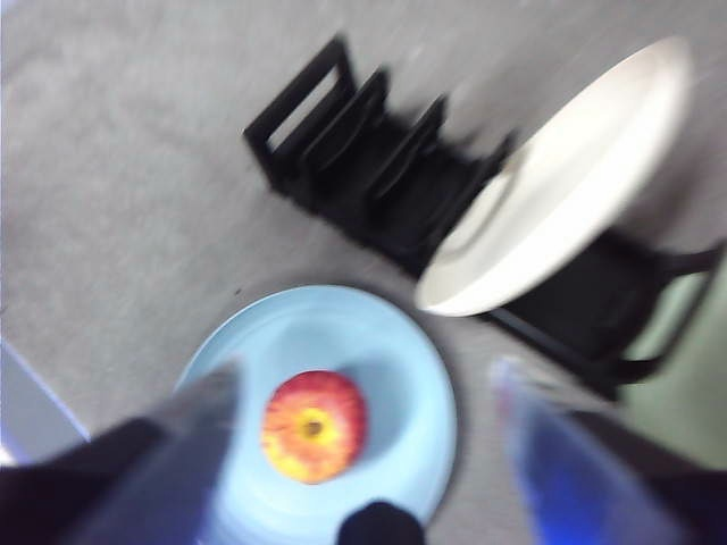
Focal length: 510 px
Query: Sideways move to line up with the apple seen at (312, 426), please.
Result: 3.6 cm to the left, roughly.
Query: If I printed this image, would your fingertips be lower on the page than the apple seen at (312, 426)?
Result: No.
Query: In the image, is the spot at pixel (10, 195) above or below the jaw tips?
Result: The spot at pixel (10, 195) appears above the jaw tips in the image.
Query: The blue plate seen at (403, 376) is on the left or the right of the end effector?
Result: The blue plate seen at (403, 376)? right.
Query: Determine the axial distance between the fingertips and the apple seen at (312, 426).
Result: Roughly 14.0 cm.
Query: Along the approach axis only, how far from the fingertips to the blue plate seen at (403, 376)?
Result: It's 20.8 cm.
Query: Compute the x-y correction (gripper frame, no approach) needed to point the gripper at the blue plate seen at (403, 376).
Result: The gripper should go 2.4 cm to the right and 13.6 cm down.
